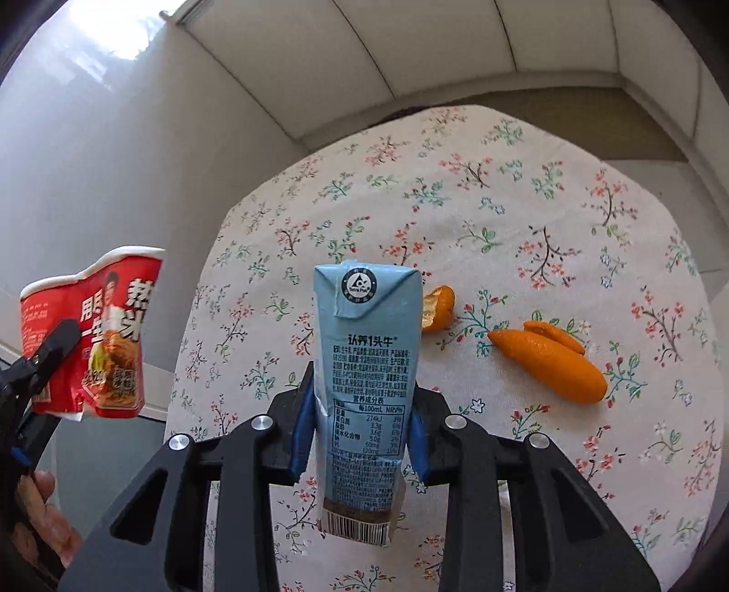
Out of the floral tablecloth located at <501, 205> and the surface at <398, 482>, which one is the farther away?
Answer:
It's the floral tablecloth located at <501, 205>.
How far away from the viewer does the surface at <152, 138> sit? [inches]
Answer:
Approximately 16.4 inches.
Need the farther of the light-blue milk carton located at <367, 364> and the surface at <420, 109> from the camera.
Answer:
I'd go with the surface at <420, 109>.
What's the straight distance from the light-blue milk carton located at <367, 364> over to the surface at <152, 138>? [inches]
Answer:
Around 27.1 inches, point to point.
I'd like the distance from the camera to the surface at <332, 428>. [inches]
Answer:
It's about 3.4 inches away.
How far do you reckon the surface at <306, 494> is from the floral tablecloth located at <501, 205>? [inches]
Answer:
11.1 inches or so.
